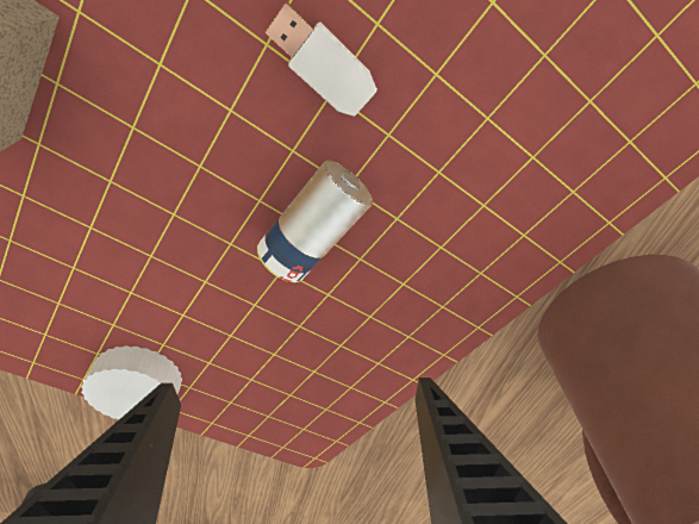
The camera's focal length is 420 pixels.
The battery at (313,222) lies at roughly 16.9cm from the camera.
Of the USB stick at (322,61) and the cap at (126,379), the camera is farther from the cap.
Relative to the camera, the mug at (649,397) sits at a depth of 17.0cm.
The Euclidean distance from point (180,111) to the cap at (126,379) measures 15.4cm.
Between the battery at (313,222) and the USB stick at (322,61), the distance is 5.8cm.
By my estimate, point (450,319) is 23.9cm from the camera.
In this image, the depth of point (122,107) is roughly 16.5cm.
The nearer to the camera, of point (638,276) and point (145,42), is point (145,42).
